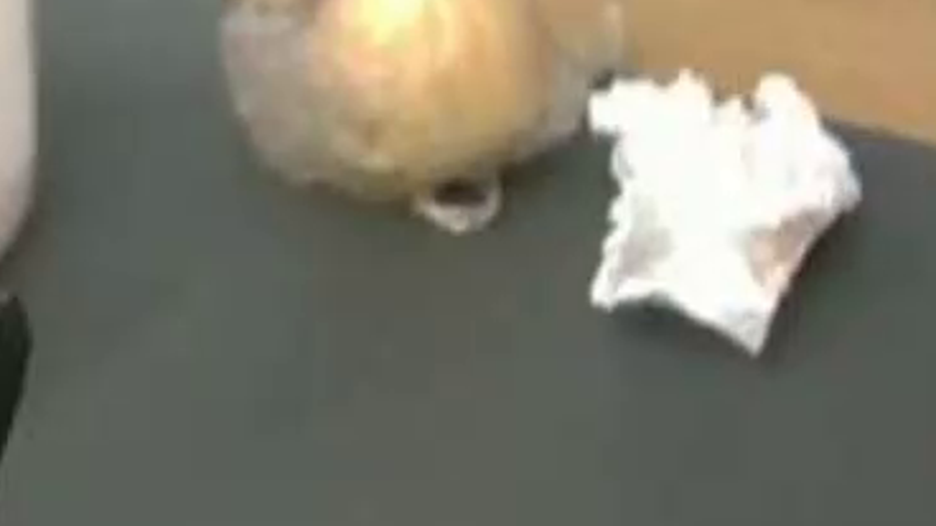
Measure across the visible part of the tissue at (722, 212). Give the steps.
Physical span ≈ 7.0 cm
Opposite edges: (609, 212), (850, 212)
Span in the image = 850 - 609 = 241 px
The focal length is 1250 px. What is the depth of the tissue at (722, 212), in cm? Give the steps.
Depth = focal length * physical span / span in the image = 1250 * 7.0 / 241 = 36.3 cm
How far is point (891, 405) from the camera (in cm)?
32.5
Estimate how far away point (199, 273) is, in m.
0.38
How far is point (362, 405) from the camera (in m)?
0.33
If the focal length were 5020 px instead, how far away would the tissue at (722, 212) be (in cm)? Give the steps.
Depth = focal length * physical span / span in the image = 5020 * 7.0 / 241 = 145.8 cm
